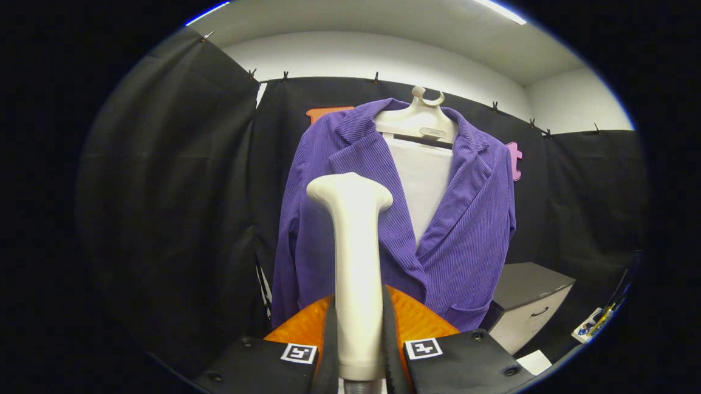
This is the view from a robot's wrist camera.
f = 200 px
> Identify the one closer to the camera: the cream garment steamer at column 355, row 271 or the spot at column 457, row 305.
The cream garment steamer at column 355, row 271
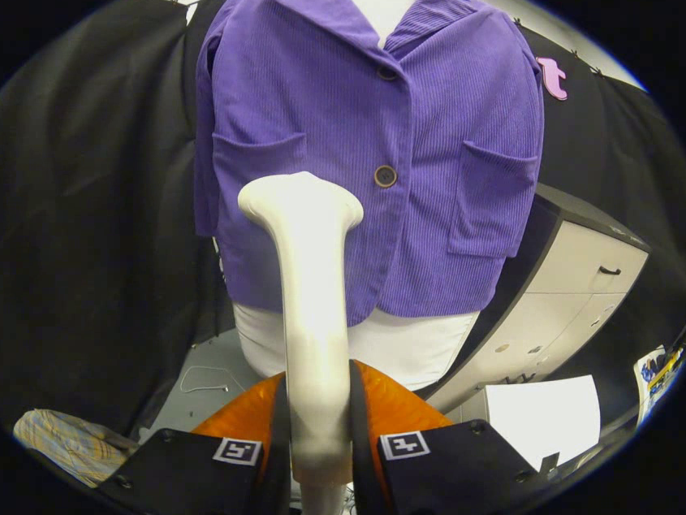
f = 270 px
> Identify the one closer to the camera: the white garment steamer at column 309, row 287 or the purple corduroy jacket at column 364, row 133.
The white garment steamer
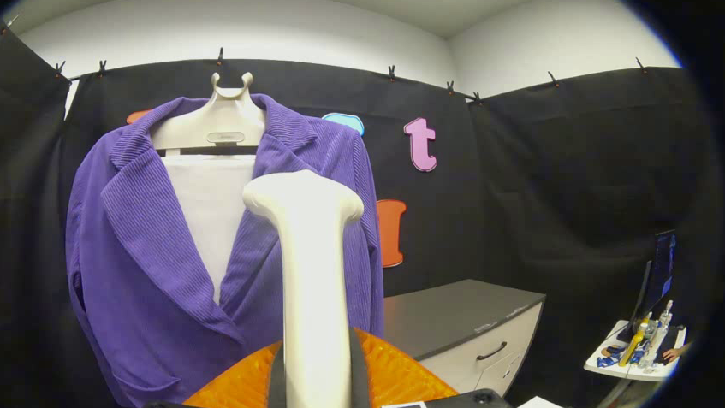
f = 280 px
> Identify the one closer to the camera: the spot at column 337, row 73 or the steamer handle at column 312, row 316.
The steamer handle at column 312, row 316
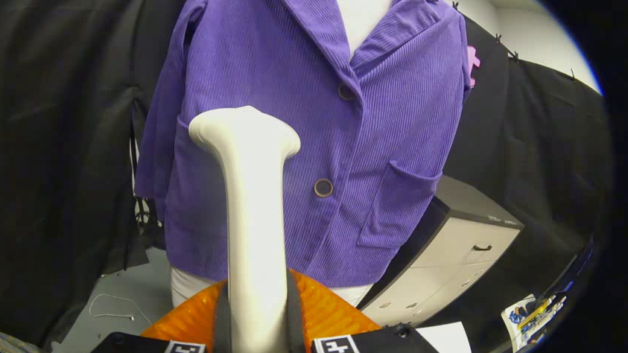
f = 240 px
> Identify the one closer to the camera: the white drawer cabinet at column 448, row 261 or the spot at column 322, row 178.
The spot at column 322, row 178
